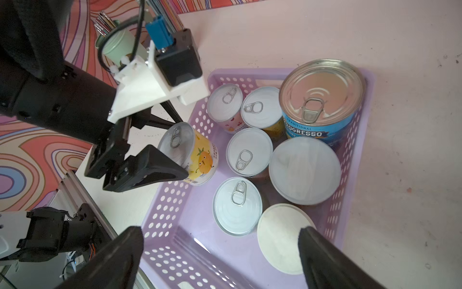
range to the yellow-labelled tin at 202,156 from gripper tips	5.9 in.
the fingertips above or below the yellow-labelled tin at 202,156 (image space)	Below.
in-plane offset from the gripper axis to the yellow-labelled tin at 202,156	1.3 in to the left, then 1.3 in down.
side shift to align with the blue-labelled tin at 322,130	4.4 in to the right.
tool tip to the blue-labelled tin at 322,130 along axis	4.3 in.
